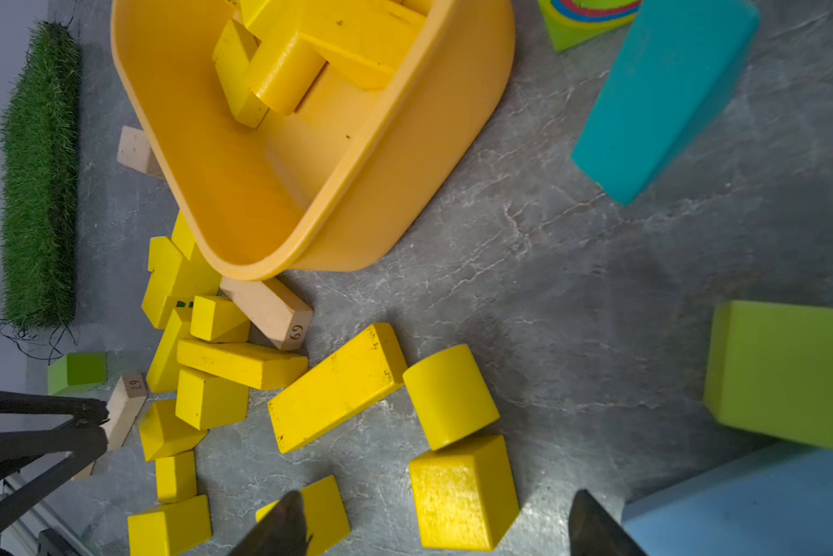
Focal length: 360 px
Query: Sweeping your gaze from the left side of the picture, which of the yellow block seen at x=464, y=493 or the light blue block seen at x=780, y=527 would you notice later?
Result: the light blue block
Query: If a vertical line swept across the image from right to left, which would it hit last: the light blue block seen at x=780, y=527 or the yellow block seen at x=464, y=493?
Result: the yellow block
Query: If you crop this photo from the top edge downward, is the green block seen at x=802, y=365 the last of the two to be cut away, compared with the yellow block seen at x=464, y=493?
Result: no
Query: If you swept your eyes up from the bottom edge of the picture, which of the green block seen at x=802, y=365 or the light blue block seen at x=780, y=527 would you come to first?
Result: the light blue block
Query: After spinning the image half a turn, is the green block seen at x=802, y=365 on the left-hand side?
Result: yes
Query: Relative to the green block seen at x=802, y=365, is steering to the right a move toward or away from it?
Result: toward
